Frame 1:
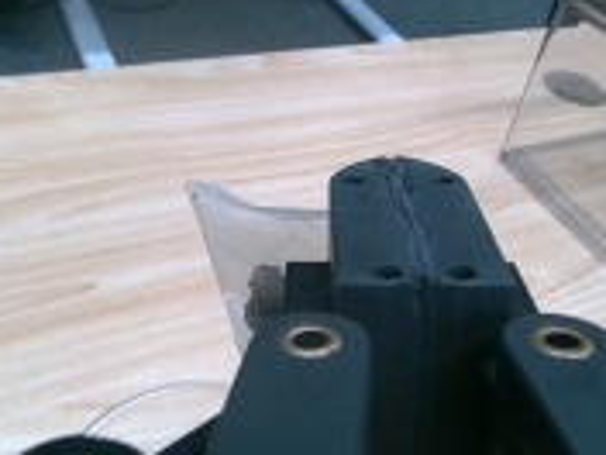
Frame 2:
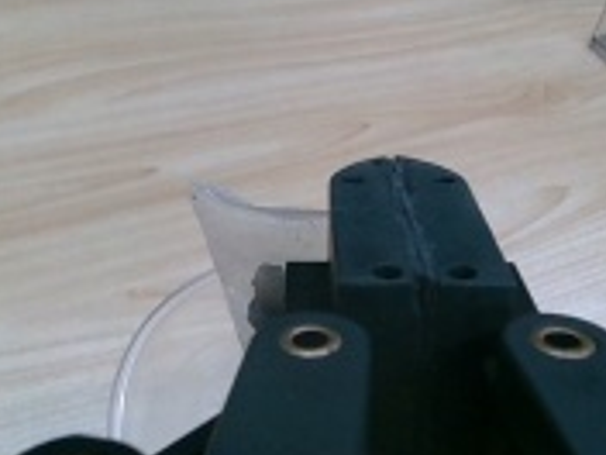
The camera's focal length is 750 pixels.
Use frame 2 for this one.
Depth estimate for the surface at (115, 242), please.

0.276 m

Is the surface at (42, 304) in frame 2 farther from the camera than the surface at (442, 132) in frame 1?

no

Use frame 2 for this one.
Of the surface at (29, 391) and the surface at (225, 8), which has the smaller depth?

the surface at (29, 391)

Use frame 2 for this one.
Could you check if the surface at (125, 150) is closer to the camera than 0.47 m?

yes

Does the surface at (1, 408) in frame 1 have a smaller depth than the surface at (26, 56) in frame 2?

yes

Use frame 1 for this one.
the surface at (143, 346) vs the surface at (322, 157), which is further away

the surface at (322, 157)

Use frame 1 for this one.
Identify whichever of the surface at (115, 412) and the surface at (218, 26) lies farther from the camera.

the surface at (218, 26)

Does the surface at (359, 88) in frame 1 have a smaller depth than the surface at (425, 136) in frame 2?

no

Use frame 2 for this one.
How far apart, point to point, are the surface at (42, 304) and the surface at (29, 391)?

0.032 m

